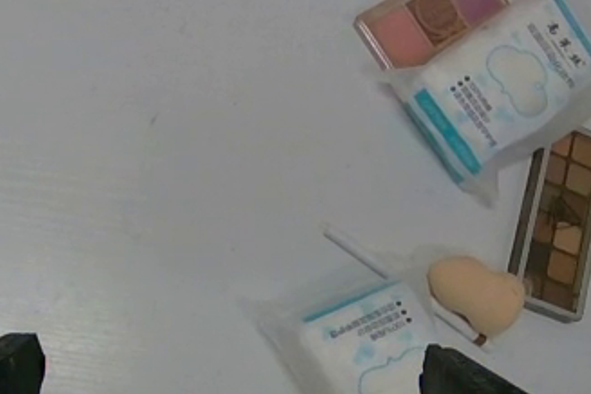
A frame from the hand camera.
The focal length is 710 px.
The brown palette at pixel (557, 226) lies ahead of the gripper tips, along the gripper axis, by 236 millimeters.
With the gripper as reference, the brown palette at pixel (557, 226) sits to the right.
